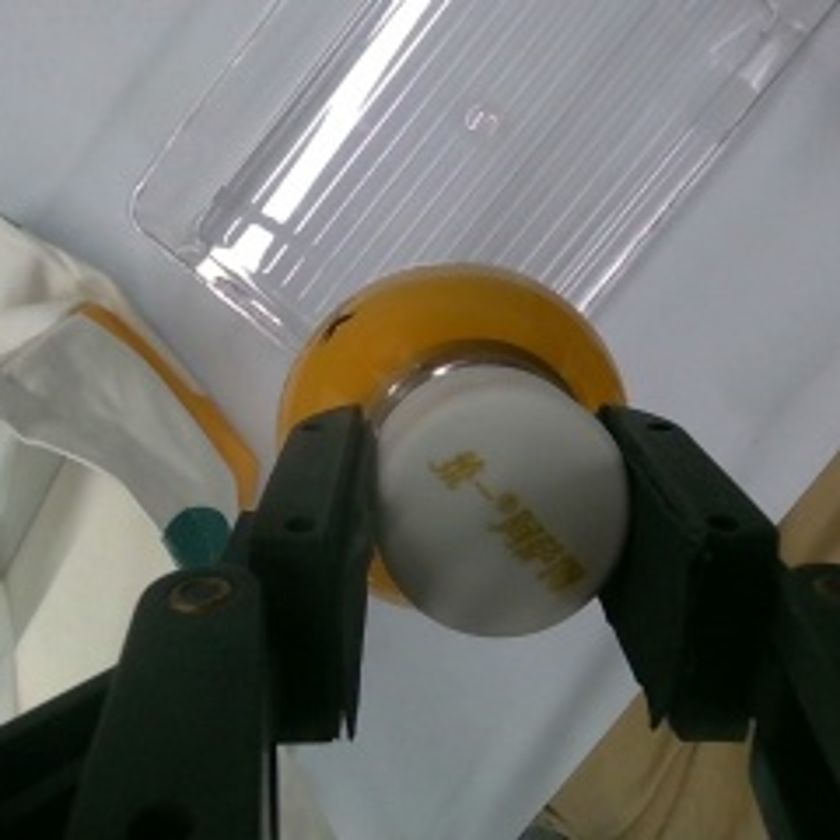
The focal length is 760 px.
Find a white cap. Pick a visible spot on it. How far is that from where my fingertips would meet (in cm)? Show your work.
Where the fingertips would meet: at (474, 470), depth ≈ 11.4 cm
White cap: at (498, 460), depth ≈ 8.9 cm
Ahead = object depth - fingertip depth = 8.9 - 11.4 = -2.5 cm
Right of the fingertips ≈ 0.1 cm
Down from the fingertips ≈ -0.3 cm
Straight-line distance = sqrt(ahead^2 + right^2 + down^2) = sqrt((-2.5)^2 + 0.1^2 + (-0.3)^2) = 2.5 cm
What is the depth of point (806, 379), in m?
0.367
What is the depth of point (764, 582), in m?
0.075
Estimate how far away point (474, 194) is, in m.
0.347
